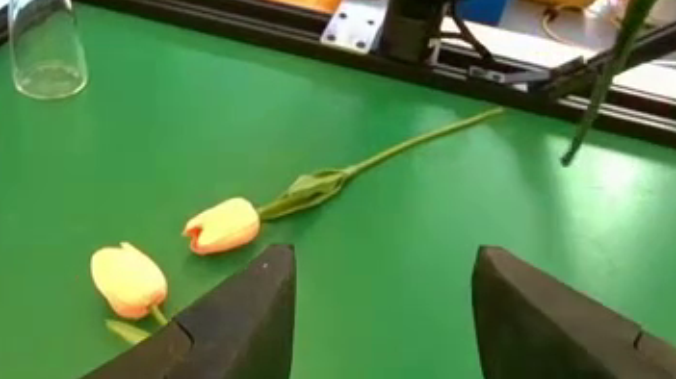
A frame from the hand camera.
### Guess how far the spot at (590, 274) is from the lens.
46.0 cm.

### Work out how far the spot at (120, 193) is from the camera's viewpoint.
43.9 cm.

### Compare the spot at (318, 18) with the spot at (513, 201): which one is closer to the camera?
The spot at (513, 201).

